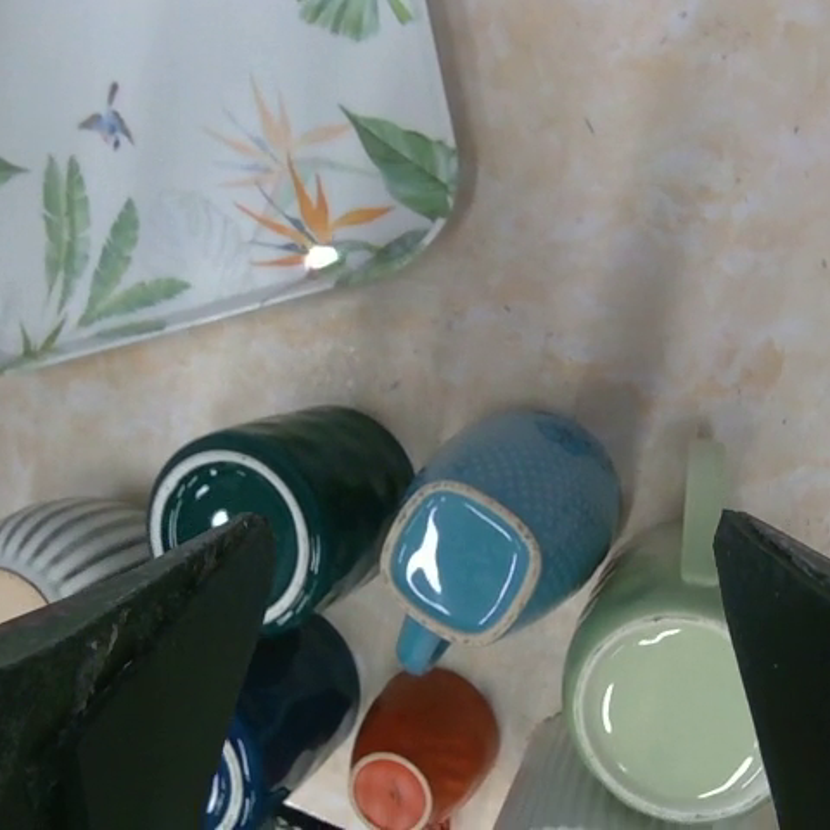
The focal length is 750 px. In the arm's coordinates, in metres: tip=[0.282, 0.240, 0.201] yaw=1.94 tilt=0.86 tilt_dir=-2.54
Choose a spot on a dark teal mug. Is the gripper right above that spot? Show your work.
Dark teal mug: at (272, 493)
Spot straight below the gripper: (605, 451)
Gap right in the picture ≈ -0.114 m
Gap up in the picture ≈ -0.012 m
Picture right, in the arm's axes = (cos(yaw), sin(yaw)) = (cos(1.94), sin(1.94)) = (-0.361, 0.933)
Picture up, in the arm's axes = (-sin(yaw), cos(yaw)) = (-0.933, -0.361)
Move = gap right × picture right + gap up × picture up = -0.114 × (-0.361, 0.933) + (-0.012) × (-0.933, -0.361) = (0.052, -0.102) m
Goal = tip + move = (0.282, 0.240) + (0.052, -0.102) = (0.334, 0.138) m
Distance to move = √(0.052² + (-0.102)²) = 0.114 m
Lined up (within 0.02 m)? 0.114 ≥ 0.02, so no
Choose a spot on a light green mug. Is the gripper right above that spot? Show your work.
Light green mug: at (671, 699)
Spot straight below the gripper: (605, 451)
Gap right in the picture ≈ 0.031 m
Gap up in the picture ≈ -0.074 m
Picture right, in the arm's axes = (cos(yaw), sin(yaw)) = (cos(1.94), sin(1.94)) = (-0.361, 0.933)
Picture up, in the arm's axes = (-sin(yaw), cos(yaw)) = (-0.933, -0.361)
Move = gap right × picture right + gap up × picture up = 0.031 × (-0.361, 0.933) + (-0.074) × (-0.933, -0.361) = (0.058, 0.056) m
Goal = tip + move = (0.282, 0.240) + (0.058, 0.056) = (0.340, 0.296) m
Distance to move = √(0.058² + 0.056²) = 0.081 m
Lined up (within 0.02 m)? 0.081 ≥ 0.02, so no
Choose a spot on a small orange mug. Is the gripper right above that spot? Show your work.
Small orange mug: at (422, 747)
Spot straight below the gripper: (605, 451)
Gap right in the picture ≈ -0.073 m
Gap up in the picture ≈ -0.126 m
Picture right, in the arm's axes = (cos(yaw), sin(yaw)) = (cos(1.94), sin(1.94)) = (-0.361, 0.933)
Picture up, in the arm's axes = (-sin(yaw), cos(yaw)) = (-0.933, -0.361)
Move = gap right × picture right + gap up × picture up = -0.073 × (-0.361, 0.933) + (-0.126) × (-0.933, -0.361) = (0.144, -0.023) m
Goal = tip + move = (0.282, 0.240) + (0.144, -0.023) = (0.426, 0.217) m
Distance to move = √(0.144² + (-0.023)²) = 0.146 m
Lined up (within 0.02 m)? 0.146 ≥ 0.02, so no
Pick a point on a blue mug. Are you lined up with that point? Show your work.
Blue mug: at (497, 536)
Spot straight below the gripper: (605, 451)
Gap right in the picture ≈ -0.022 m
Gap up in the picture ≈ -0.019 m
Picture right, in the arm's axes = (cos(yaw), sin(yaw)) = (cos(1.94), sin(1.94)) = (-0.361, 0.933)
Picture up, in the arm's axes = (-sin(yaw), cos(yaw)) = (-0.933, -0.361)
Move = gap right × picture right + gap up × picture up = -0.022 × (-0.361, 0.933) + (-0.019) × (-0.933, -0.361) = (0.026, -0.014) m
Goal = tip + move = (0.282, 0.240) + (0.026, -0.014) = (0.308, 0.226) m
Distance to move = √(0.026² + (-0.014)²) = 0.030 m
Lined up (within 0.02 m)? 0.030 ≥ 0.02, so no
